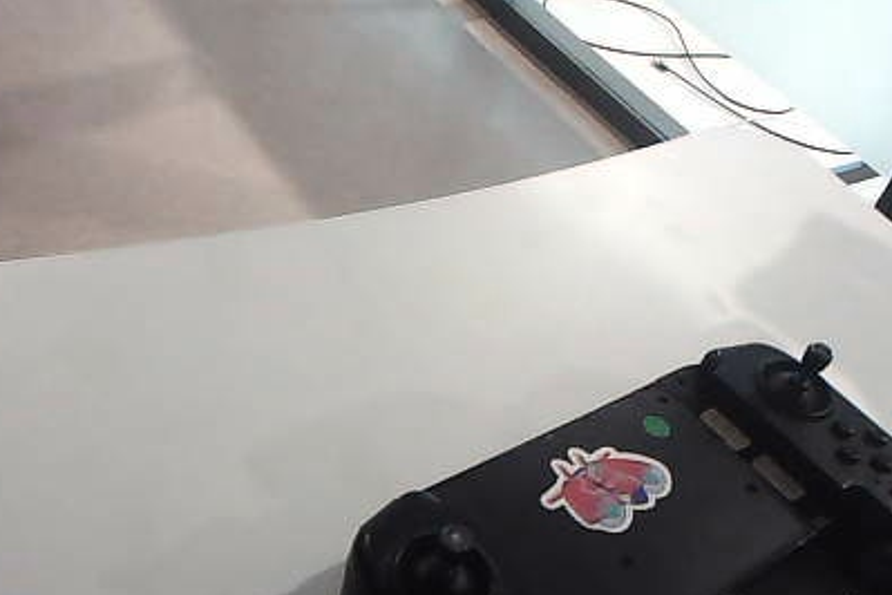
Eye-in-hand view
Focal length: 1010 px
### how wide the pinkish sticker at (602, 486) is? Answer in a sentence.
It measures about 3.5 centimetres.

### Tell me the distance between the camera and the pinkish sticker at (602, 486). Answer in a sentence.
The camera is 34.0 centimetres from the pinkish sticker at (602, 486).

